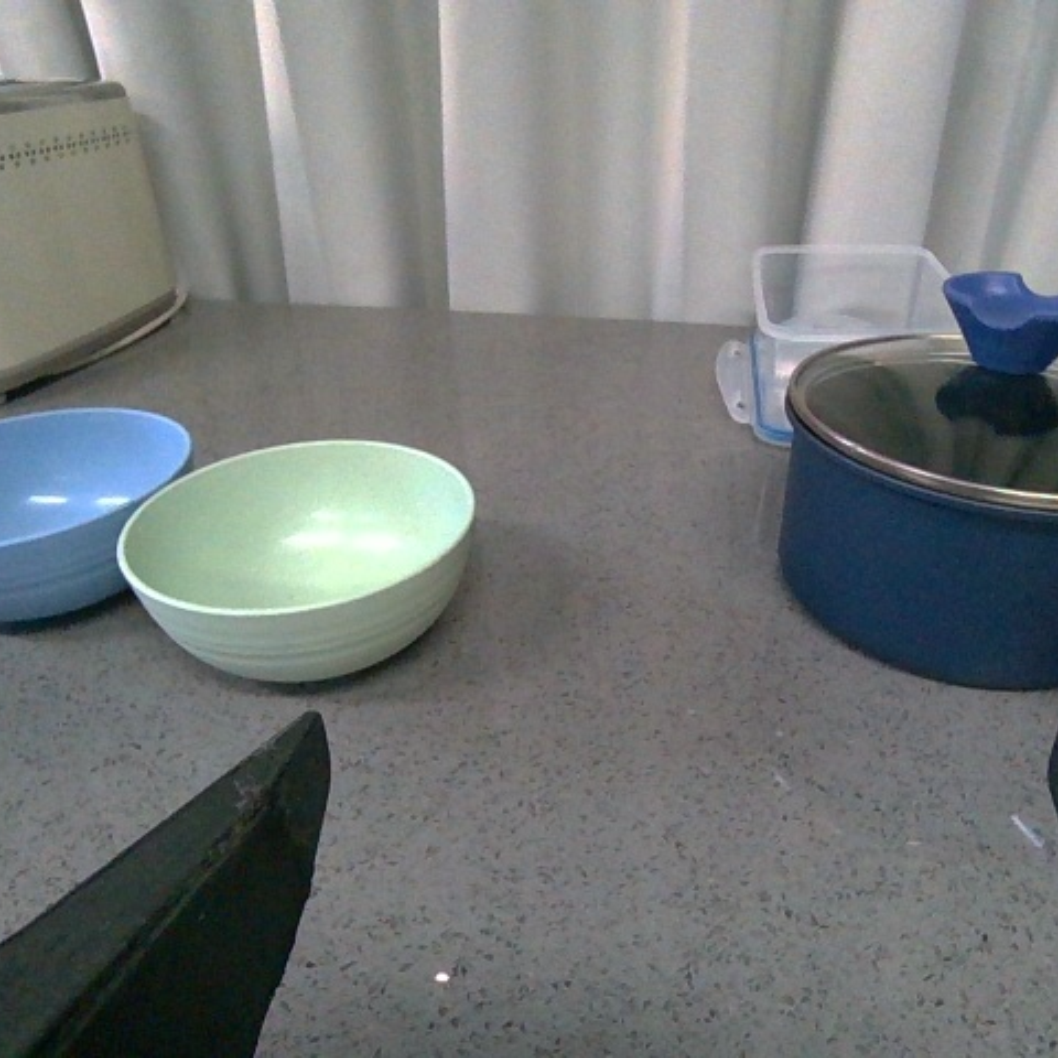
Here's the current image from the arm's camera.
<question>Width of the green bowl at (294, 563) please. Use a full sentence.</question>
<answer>Side to side, the width of the green bowl at (294, 563) is about 12.9 cm.</answer>
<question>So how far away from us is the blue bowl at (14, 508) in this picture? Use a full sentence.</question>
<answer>The estimated depth of the blue bowl at (14, 508) from the camera is 43.0 cm.</answer>
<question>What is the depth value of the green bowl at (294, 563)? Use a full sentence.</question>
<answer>In this image, the depth of the green bowl at (294, 563) is roughly 40.6 cm.</answer>
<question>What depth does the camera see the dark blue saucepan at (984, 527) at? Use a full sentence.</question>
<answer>Seen from the camera, the dark blue saucepan at (984, 527) lies at a depth of 31.0 cm.</answer>
